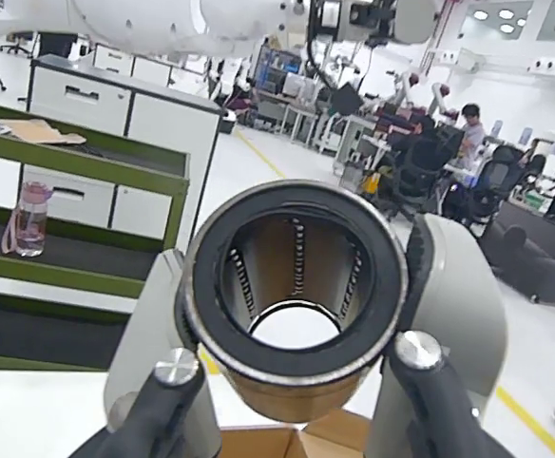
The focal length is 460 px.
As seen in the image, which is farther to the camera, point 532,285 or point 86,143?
point 532,285

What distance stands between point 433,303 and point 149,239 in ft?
4.900

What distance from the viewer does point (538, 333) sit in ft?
8.490

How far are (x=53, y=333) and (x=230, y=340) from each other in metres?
1.576

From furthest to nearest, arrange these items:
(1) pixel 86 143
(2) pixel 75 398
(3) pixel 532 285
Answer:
1. (3) pixel 532 285
2. (1) pixel 86 143
3. (2) pixel 75 398

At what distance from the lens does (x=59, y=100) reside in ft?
5.555

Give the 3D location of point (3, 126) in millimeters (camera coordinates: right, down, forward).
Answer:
(-704, -260, 1210)

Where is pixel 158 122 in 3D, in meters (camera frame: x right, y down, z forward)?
(-0.455, -0.401, 1.765)

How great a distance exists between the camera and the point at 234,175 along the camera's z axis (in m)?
3.970

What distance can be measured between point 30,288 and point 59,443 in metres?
1.539

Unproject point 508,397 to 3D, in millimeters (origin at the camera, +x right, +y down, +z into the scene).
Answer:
(1016, 748, 1885)

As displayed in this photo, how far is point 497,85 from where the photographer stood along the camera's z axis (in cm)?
596.6

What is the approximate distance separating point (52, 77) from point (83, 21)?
131.9cm

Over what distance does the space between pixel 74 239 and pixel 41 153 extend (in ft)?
1.447

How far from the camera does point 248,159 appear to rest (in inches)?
183.27

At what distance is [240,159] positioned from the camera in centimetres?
456.2

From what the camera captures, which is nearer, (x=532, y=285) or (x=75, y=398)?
(x=75, y=398)

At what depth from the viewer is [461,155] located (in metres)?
3.888

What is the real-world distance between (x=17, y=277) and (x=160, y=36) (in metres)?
0.908

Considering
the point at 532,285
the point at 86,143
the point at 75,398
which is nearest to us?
the point at 75,398

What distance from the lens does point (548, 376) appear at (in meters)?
2.134

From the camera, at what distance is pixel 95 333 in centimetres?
152.3
